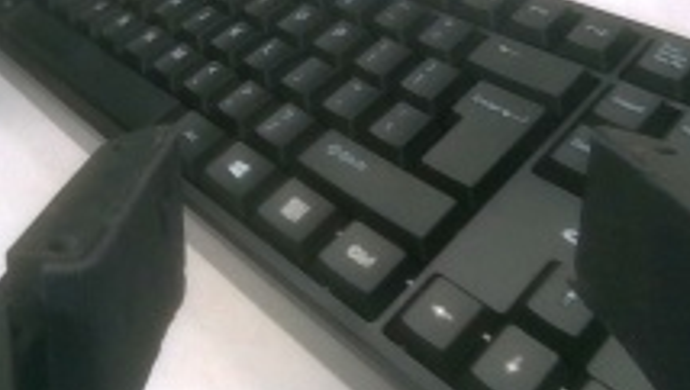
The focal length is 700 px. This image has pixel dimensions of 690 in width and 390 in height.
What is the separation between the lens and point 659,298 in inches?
3.31

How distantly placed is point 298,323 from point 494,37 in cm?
10.3

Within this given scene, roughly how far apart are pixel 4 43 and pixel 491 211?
211 millimetres

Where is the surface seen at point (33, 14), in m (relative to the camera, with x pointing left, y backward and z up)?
(0.129, -0.279, 0.075)

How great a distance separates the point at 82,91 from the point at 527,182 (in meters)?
0.15

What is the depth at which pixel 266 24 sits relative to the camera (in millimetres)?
240

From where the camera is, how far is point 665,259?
8.2cm

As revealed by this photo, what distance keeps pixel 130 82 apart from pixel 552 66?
0.14 m

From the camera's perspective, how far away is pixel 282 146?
7.83 inches

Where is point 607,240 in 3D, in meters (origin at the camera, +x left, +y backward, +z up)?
(-0.034, -0.094, -0.006)

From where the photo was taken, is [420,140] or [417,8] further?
[417,8]

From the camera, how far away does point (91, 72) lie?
24.5 cm

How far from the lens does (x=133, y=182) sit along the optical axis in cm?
7.9

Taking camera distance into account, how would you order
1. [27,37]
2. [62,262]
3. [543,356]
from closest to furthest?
[62,262], [543,356], [27,37]

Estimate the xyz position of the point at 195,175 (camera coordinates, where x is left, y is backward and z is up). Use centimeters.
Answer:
(4.4, -20.3, 0.6)

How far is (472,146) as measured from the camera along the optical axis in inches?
7.30

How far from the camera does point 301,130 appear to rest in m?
0.20

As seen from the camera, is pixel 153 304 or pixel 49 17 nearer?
pixel 153 304

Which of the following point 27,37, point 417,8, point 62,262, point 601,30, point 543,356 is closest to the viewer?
point 62,262

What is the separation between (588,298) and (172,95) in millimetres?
168

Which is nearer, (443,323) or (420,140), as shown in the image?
(443,323)

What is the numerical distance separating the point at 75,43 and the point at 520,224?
0.18m

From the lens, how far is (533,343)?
150mm
